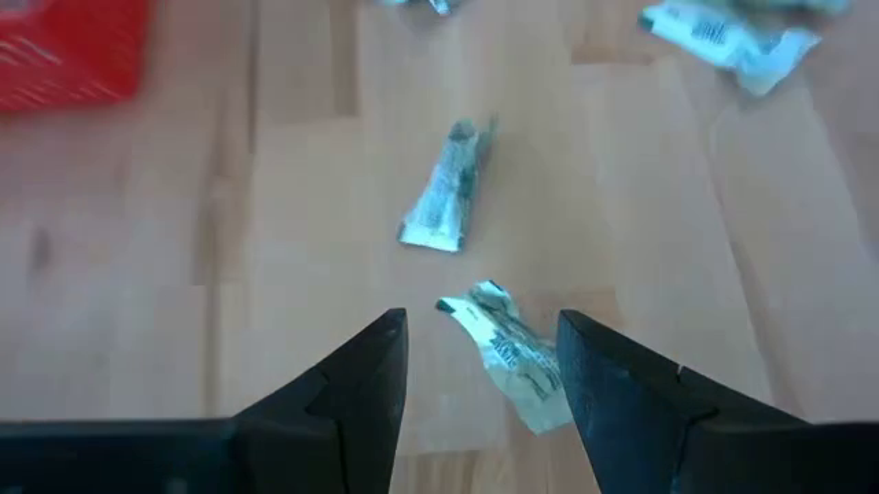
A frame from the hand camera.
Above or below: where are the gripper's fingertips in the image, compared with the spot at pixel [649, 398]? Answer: Above
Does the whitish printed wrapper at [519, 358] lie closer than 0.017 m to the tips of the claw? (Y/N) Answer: N
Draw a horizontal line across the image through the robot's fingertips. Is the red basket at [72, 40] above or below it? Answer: Above
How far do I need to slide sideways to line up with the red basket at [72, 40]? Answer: Left 5.4 in
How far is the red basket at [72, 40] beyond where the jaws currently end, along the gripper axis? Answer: 2.7 in
